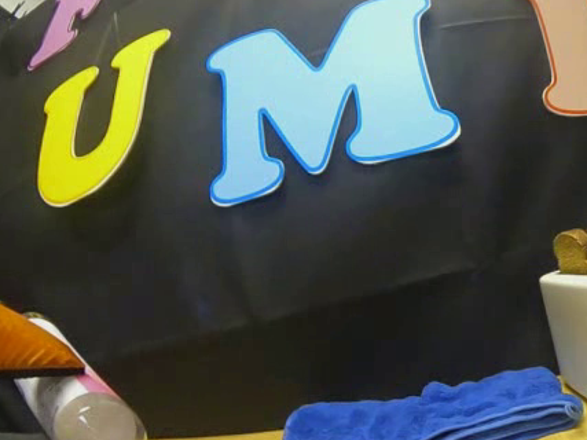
Q1. Please report the distance between the lens and pixel (x=325, y=138).
A1. Roughly 64.2 centimeters.

Q2. How far into the scene is pixel (x=546, y=409), counting from the camera?
A2. 33.5 centimeters or so.

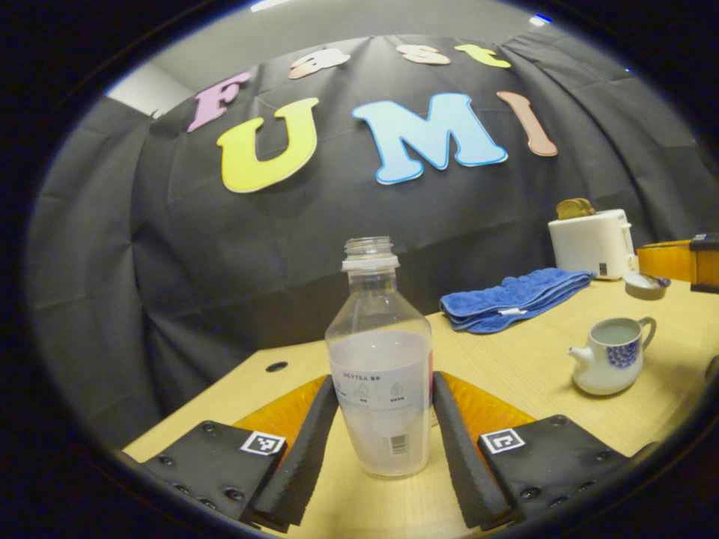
Q3. Please report the distance between the lens and pixel (x=467, y=263).
A3. Roughly 54.9 centimeters.

Q4. How far into the scene is pixel (x=478, y=154), counting from the camera?
A4. 50.2 centimeters or so.

